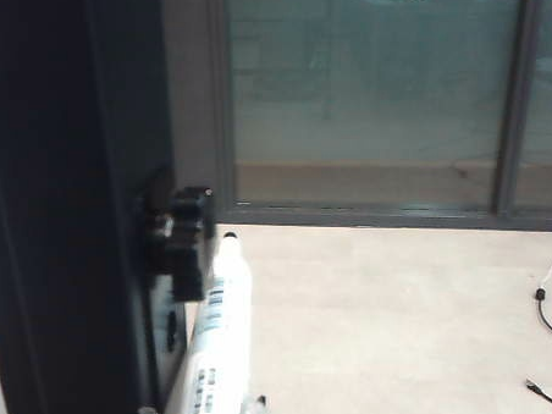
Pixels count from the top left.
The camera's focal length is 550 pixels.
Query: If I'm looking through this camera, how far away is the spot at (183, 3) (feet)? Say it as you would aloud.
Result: six feet
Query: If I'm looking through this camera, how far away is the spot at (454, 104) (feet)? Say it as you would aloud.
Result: seven feet
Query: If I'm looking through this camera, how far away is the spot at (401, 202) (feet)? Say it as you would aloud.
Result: seven feet
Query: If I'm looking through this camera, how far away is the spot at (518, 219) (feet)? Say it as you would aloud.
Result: seven feet
